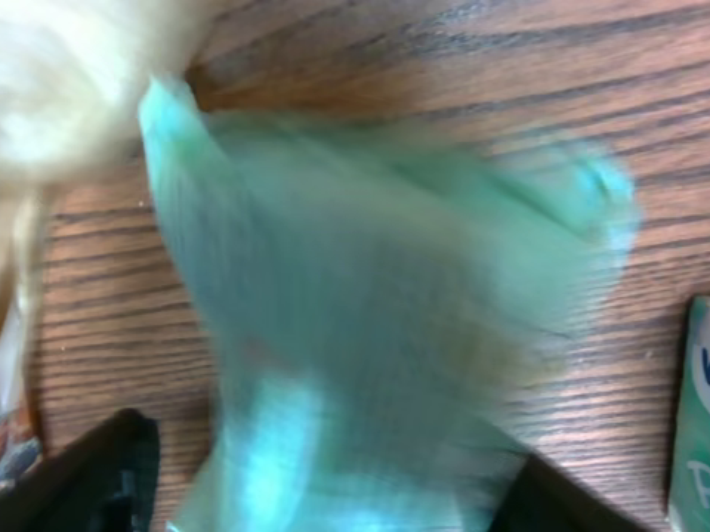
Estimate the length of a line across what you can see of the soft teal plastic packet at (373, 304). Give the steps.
Actual span ≈ 9.6 cm
Opposite edges: (194, 304), (595, 304)
Apparent span = 595 − 194 = 401 px
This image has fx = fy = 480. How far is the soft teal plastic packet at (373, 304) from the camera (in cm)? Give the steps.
Distance = focal length × actual span / apparent span = 480 × 9.6 / 401 = 11.5 cm
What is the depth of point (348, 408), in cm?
12.2
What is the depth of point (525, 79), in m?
0.094
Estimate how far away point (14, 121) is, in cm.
10.5
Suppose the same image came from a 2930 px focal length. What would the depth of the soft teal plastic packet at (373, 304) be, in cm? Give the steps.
Distance = focal length × actual span / apparent span = 2930 × 9.6 / 401 = 70.1 cm
